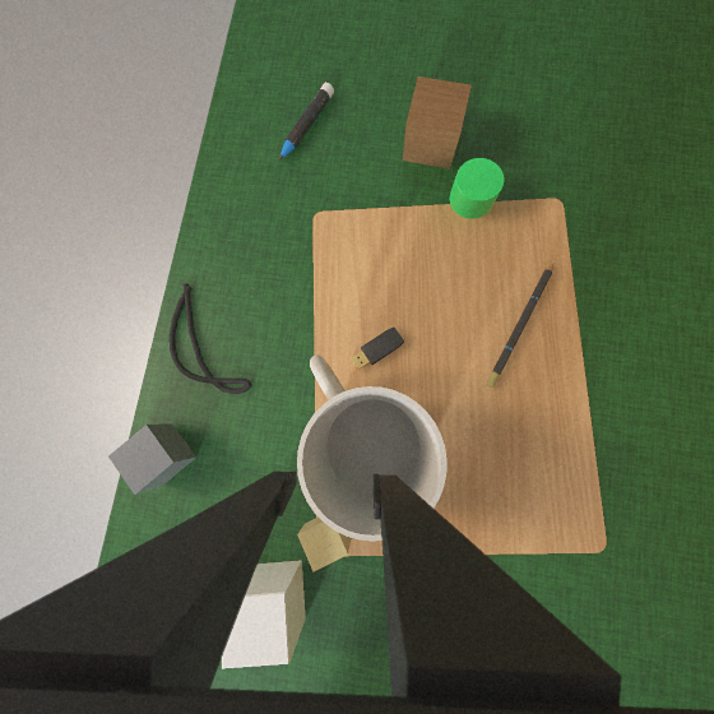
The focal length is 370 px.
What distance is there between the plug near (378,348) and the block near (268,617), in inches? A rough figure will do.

8 inches

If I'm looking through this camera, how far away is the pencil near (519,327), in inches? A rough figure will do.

12 inches

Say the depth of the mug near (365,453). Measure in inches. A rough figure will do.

12 inches

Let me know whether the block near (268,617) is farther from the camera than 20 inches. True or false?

false

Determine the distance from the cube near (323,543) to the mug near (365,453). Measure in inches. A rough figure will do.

3 inches

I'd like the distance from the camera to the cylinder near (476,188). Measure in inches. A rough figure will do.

12 inches

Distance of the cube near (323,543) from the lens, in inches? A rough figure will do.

11 inches

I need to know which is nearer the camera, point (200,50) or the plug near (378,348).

the plug near (378,348)

